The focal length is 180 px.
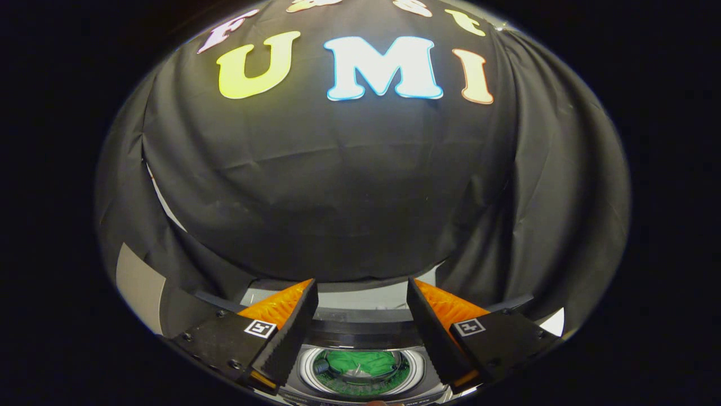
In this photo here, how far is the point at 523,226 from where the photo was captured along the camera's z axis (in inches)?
20.68

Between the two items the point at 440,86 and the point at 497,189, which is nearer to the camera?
the point at 440,86

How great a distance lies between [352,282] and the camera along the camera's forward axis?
1.015 meters

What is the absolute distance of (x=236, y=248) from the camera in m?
0.786

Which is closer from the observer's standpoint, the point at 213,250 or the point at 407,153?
the point at 407,153

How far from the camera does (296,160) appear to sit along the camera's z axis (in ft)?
1.892

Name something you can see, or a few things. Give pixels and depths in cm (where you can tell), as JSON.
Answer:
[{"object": "black cloth booth wall", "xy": [349, 186], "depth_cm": 65.3}, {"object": "small top-loading washing machine", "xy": [360, 339]}, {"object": "crumpled green cloth garment", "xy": [360, 362]}]

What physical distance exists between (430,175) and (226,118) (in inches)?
31.56

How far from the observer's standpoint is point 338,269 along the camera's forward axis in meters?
0.933

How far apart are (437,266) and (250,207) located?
1.116m

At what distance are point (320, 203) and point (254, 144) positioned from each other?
35.7cm

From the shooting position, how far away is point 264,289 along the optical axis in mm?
932

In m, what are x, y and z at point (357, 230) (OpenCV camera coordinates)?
(-0.030, 0.098, 0.781)

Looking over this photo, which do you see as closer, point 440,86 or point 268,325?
point 268,325

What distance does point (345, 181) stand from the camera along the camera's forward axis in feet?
2.102

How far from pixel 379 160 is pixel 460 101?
0.398 meters

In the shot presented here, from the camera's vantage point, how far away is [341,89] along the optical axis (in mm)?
443

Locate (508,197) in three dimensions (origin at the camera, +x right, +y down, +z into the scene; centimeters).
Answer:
(58.5, -6.1, 58.2)
